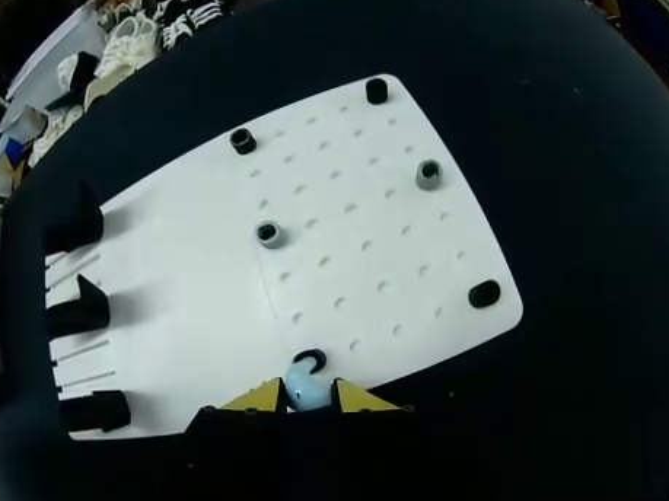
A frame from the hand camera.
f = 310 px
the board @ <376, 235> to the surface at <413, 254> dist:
2 centimetres
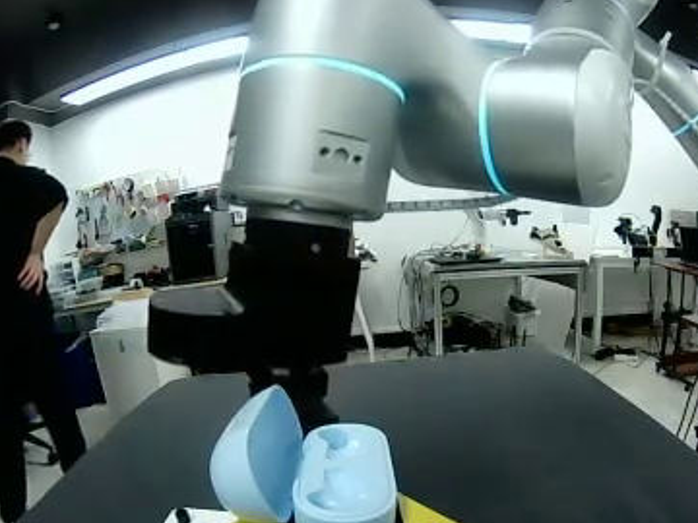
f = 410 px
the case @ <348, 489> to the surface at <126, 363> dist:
232 centimetres
